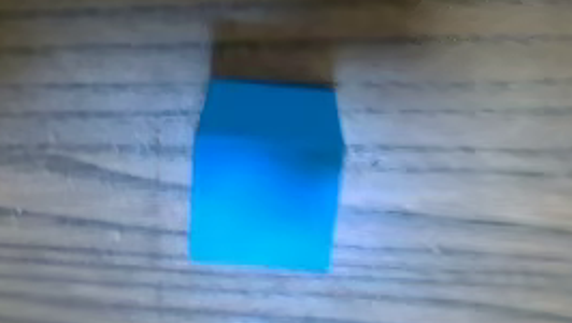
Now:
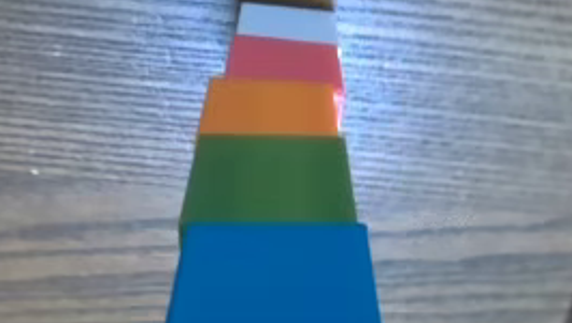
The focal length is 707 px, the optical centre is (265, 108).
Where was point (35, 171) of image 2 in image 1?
out of view
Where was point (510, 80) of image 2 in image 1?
out of view
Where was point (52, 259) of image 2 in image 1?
out of view
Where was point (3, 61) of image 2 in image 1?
out of view
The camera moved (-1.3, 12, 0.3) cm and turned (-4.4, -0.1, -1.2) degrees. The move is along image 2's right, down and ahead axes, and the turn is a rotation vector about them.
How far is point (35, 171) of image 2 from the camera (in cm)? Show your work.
In image 1: out of view, so can't triangulate
Estimated depth ≈ 22.0 cm
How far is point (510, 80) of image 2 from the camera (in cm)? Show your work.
In image 1: out of view, so can't triangulate
Estimated depth ≈ 20.2 cm
